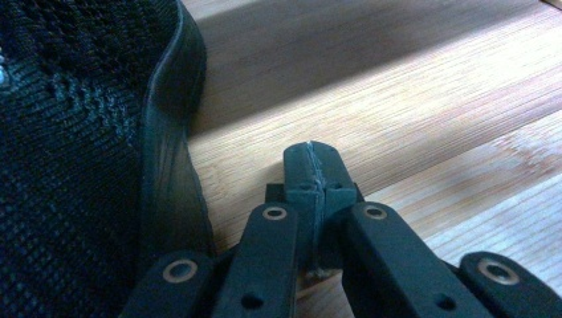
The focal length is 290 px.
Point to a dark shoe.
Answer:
(80, 159)

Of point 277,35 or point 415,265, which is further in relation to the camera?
point 277,35

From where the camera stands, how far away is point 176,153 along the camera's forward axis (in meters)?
0.114

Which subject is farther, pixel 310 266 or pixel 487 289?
pixel 310 266

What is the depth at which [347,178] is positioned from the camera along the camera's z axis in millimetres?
79

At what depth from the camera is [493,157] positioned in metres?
0.110

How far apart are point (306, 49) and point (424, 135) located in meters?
0.076

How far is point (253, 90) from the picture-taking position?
0.142 meters

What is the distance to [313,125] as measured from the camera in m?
0.127

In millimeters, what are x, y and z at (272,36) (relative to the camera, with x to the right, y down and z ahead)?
(-4, -70, 164)

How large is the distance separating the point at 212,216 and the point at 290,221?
50mm

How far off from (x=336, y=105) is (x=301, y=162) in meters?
0.055

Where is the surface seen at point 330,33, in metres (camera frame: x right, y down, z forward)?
(0.029, -0.070, 0.160)

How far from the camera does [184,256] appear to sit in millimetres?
61

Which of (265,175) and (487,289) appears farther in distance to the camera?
(265,175)

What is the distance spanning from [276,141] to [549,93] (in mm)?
119

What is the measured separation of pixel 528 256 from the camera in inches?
3.62

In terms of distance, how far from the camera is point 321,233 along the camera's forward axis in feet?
0.261
